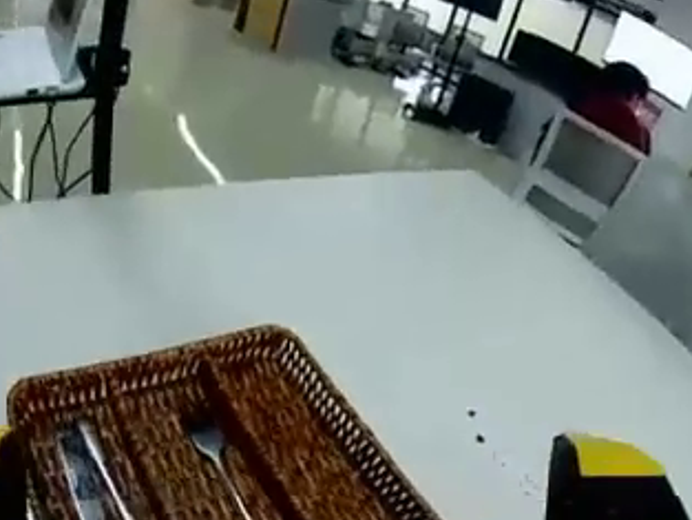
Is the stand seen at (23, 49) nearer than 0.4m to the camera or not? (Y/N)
N.

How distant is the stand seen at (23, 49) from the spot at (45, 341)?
495mm.

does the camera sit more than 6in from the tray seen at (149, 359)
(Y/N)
Y.

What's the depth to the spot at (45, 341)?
372mm.

